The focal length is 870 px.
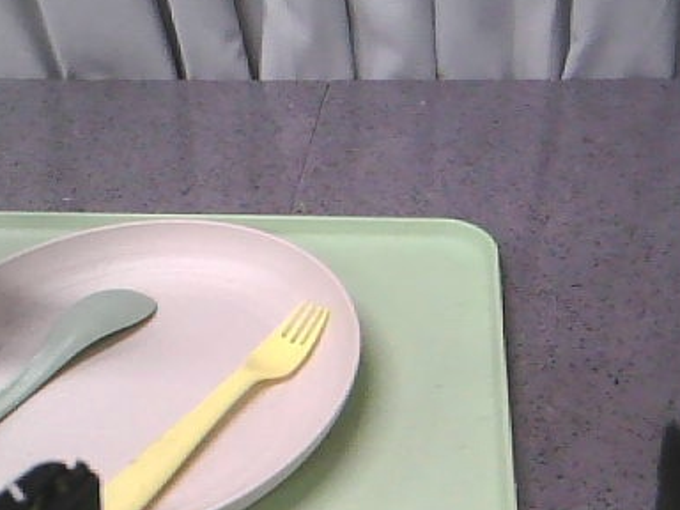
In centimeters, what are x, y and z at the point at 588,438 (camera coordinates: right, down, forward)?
(11.4, 8.4, 39.6)

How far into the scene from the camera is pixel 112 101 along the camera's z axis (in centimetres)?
73.0

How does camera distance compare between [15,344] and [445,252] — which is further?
[445,252]

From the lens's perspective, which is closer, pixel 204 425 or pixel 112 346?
pixel 204 425

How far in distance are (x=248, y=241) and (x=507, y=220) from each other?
16.8 cm

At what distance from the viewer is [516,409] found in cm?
41.4

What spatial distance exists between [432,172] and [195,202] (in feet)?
0.538

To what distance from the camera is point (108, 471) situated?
15.27 inches

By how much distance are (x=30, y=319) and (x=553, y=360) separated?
0.908ft

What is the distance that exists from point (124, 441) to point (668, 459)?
0.332 metres

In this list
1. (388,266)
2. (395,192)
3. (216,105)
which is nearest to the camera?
(388,266)

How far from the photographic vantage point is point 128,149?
0.656 m

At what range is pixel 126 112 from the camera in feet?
2.327

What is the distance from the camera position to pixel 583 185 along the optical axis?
0.582 m

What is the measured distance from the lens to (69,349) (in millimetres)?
443

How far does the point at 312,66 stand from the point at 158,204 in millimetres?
222

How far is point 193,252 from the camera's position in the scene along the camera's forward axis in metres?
0.504

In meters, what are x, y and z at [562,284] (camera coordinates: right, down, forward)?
(0.126, 0.017, 0.493)

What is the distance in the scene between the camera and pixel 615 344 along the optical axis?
0.448 meters

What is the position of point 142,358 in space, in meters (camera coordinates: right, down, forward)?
(-0.102, 0.053, 0.451)

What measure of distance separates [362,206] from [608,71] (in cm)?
27.6

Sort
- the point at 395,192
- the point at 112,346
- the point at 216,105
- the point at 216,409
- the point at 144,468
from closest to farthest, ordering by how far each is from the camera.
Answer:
the point at 144,468 < the point at 216,409 < the point at 112,346 < the point at 395,192 < the point at 216,105

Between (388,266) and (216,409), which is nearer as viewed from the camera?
(216,409)
